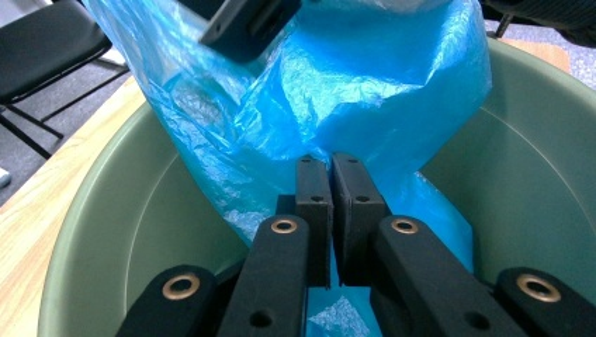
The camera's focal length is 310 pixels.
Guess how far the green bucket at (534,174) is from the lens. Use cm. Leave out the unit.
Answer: 14.2
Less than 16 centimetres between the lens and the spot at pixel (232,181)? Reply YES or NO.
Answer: YES
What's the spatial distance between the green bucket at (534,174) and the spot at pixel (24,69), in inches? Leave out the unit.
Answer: 46.5
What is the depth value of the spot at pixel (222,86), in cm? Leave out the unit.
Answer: 13.7
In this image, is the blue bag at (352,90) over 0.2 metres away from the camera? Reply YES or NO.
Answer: NO
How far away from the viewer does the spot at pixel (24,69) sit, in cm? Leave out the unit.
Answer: 86.4
